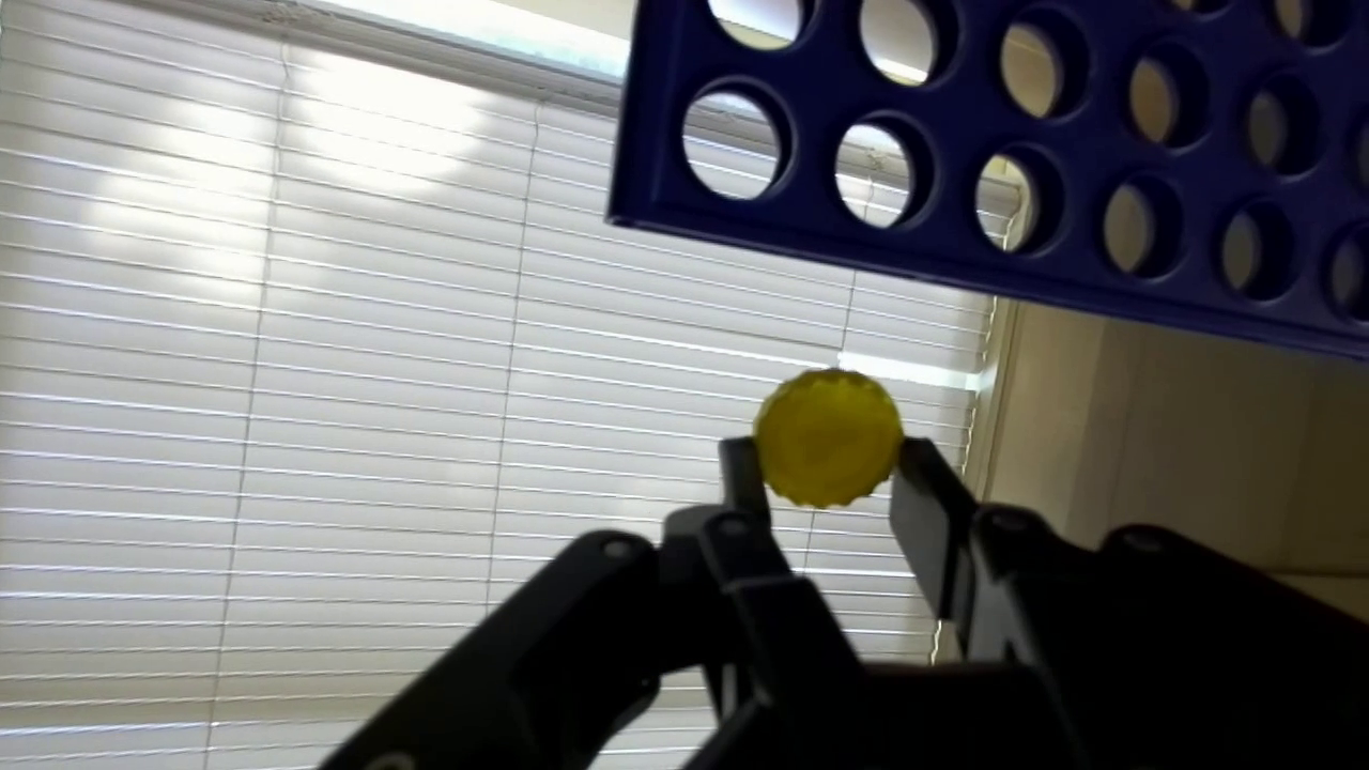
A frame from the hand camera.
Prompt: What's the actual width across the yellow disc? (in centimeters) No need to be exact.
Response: 3

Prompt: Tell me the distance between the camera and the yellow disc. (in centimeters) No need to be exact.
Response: 16

